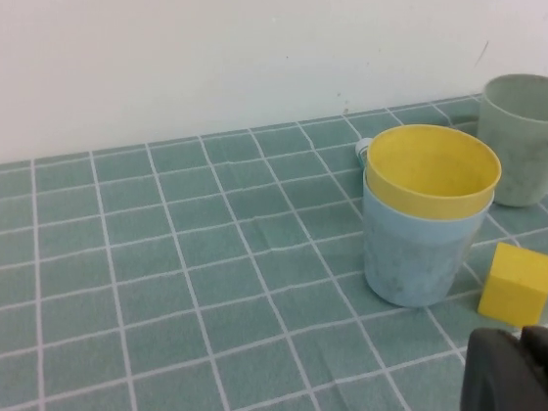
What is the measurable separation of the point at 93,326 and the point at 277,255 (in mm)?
140

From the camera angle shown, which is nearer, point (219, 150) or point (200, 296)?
point (200, 296)

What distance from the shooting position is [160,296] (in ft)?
1.351

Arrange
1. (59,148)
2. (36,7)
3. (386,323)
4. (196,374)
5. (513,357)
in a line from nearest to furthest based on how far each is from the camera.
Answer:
(513,357) < (196,374) < (386,323) < (36,7) < (59,148)

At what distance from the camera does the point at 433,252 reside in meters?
0.359

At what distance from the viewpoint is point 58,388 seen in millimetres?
350

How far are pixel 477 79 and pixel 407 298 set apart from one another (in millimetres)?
353

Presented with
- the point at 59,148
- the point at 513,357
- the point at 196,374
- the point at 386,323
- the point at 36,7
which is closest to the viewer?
the point at 513,357

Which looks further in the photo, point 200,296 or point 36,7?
point 36,7

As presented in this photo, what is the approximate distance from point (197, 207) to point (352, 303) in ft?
0.530

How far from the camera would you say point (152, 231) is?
0.470 m

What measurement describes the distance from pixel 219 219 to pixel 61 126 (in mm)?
177

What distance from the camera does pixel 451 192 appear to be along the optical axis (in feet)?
1.299

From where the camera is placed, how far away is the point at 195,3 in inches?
20.04

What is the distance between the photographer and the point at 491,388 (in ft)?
0.306

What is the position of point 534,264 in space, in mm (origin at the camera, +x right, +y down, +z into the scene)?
(171, 39, 388)

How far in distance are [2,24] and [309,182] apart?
27.6 centimetres

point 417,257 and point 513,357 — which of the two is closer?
point 513,357

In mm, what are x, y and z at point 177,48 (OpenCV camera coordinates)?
(-84, -137, 529)

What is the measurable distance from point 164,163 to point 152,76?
7.8cm

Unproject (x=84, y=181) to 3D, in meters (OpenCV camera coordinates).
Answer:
(-0.164, -0.021, 0.523)

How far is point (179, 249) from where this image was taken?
0.453m

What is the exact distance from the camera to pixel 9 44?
1.592 feet
